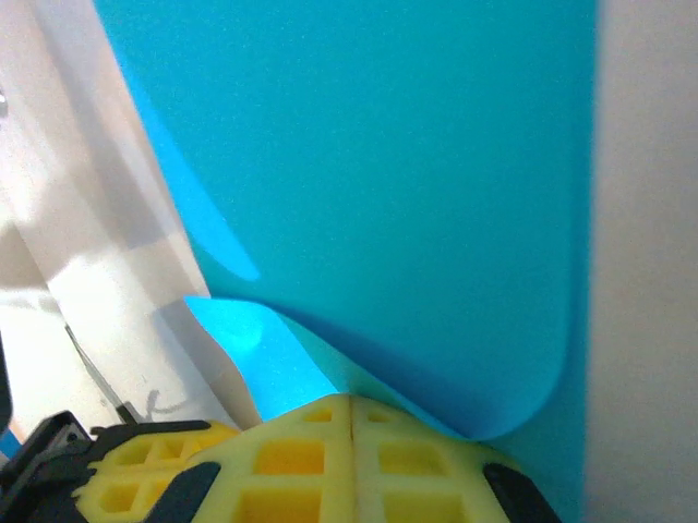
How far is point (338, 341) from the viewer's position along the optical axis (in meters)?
0.089

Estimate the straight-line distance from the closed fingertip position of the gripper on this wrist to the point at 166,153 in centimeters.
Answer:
7.9

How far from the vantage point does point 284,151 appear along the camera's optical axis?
7.7 centimetres

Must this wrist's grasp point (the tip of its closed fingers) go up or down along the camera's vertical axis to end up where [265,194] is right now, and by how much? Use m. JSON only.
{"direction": "up", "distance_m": 0.047}

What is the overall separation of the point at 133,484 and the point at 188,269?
0.226ft

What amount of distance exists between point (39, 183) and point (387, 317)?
298 mm

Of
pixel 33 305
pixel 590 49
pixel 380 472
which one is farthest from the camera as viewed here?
pixel 33 305

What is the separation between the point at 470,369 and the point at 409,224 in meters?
0.024

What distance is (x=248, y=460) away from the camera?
6.5cm

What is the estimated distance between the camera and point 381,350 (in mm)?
80

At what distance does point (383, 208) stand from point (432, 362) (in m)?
0.027

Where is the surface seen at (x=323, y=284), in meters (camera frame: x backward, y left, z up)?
(-0.086, 0.005, -0.005)

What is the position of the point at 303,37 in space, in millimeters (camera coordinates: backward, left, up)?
(-62, 6, 32)

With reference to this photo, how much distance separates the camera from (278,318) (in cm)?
10.3

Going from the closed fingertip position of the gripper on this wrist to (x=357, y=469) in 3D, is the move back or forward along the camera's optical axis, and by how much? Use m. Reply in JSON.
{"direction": "back", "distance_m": 0.032}

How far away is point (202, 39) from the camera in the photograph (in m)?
0.078

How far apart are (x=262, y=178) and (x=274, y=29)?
28mm

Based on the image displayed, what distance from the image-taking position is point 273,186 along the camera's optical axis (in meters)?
0.084

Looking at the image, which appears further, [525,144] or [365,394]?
[365,394]

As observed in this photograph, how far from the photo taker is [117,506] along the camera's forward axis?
0.130 meters

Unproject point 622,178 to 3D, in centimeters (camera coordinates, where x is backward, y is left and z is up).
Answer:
(-4.0, -2.6, 0.8)

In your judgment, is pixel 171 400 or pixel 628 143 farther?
pixel 171 400

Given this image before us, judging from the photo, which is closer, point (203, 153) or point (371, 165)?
point (371, 165)

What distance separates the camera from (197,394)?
208 mm

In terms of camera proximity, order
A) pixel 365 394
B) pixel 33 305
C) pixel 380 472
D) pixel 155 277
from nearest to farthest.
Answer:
pixel 380 472, pixel 365 394, pixel 155 277, pixel 33 305

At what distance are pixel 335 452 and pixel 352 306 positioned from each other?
2.6 cm

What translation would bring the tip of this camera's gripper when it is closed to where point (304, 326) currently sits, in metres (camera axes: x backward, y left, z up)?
(-0.003, 0.011, 0.019)
